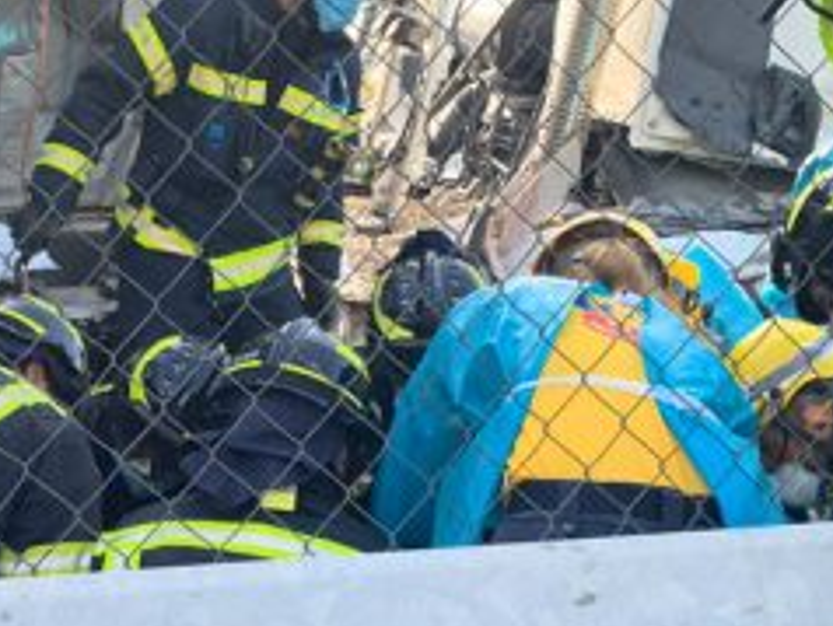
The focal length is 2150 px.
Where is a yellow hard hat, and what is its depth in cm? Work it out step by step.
Pixel: (607, 229)
Opposite edges: (544, 229), (698, 267)
Apparent size = sqrt((698 - 544)^2 + (267 - 229)^2) = 159 px
True size ≈ 22.9 cm
Depth = focal length * true size / apparent size = 2150 * 22.9 / 159 = 309.7 cm
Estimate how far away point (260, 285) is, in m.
3.726
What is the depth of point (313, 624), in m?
1.466
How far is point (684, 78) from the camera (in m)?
4.210
